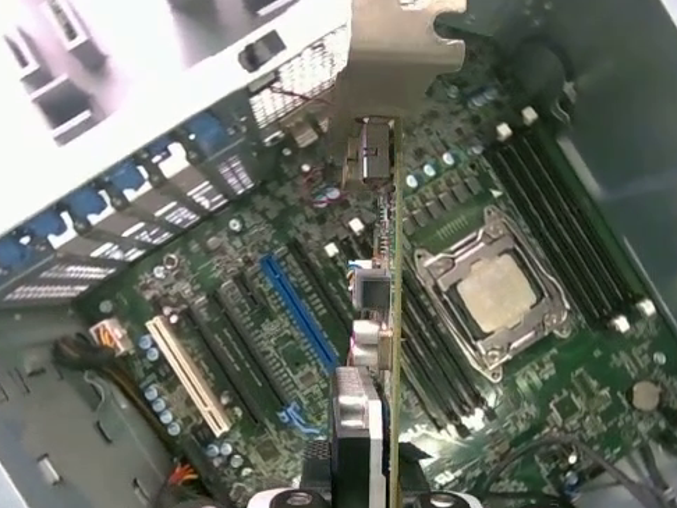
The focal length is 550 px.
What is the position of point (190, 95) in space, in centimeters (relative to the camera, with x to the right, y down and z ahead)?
(-5.7, -6.1, 21.6)

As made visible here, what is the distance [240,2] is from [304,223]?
0.163m

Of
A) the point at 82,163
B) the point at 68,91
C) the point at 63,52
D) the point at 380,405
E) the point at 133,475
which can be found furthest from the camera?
the point at 63,52

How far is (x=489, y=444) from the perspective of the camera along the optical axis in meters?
0.360

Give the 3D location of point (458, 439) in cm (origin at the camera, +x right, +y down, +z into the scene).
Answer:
(8.0, 12.4, 35.8)

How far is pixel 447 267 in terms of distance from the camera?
1.193 ft

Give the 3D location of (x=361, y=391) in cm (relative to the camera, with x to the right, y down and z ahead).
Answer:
(0.6, 3.4, 13.4)

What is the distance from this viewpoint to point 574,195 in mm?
369

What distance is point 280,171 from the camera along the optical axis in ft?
1.206

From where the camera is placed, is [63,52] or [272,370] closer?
[272,370]

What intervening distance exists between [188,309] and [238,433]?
8.8 centimetres

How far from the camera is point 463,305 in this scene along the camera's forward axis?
361mm

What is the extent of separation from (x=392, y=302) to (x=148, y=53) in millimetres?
324

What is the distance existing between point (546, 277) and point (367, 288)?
257 mm

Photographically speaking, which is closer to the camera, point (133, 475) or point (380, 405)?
point (380, 405)

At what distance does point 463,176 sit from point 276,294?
147 millimetres

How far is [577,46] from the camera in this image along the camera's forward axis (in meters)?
0.304

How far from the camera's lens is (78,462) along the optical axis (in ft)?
0.848

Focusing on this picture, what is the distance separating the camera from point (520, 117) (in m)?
0.364

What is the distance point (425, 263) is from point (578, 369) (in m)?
0.127

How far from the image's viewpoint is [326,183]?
367mm

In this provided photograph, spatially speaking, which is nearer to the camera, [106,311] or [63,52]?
[106,311]

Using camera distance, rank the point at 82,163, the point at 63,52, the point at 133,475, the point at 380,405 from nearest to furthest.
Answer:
the point at 380,405, the point at 82,163, the point at 133,475, the point at 63,52
